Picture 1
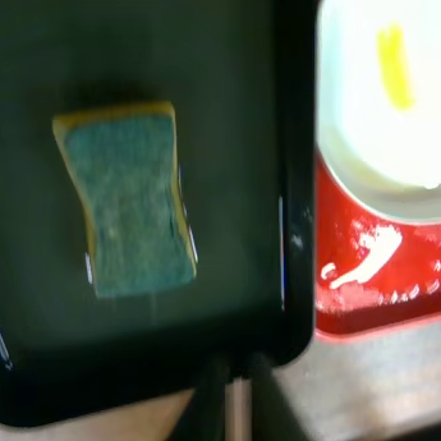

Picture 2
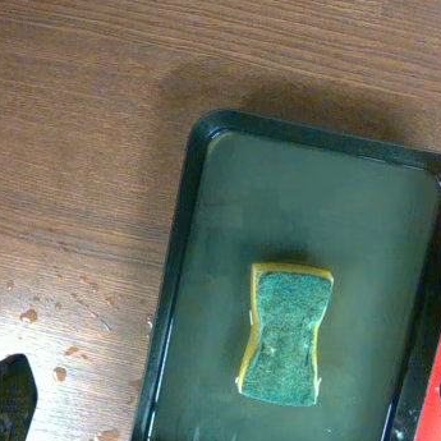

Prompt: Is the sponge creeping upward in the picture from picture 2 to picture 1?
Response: Yes

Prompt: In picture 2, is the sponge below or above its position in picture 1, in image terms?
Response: Below

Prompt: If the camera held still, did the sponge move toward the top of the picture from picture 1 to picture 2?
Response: No

